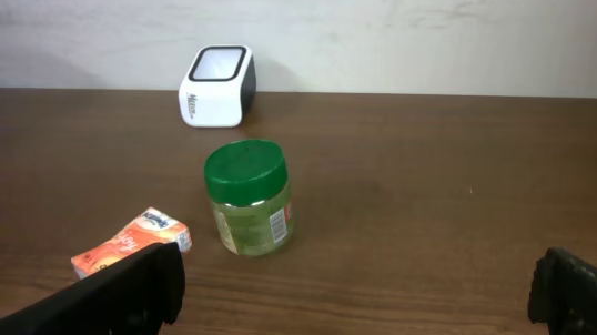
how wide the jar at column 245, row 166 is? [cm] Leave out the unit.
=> 6.4
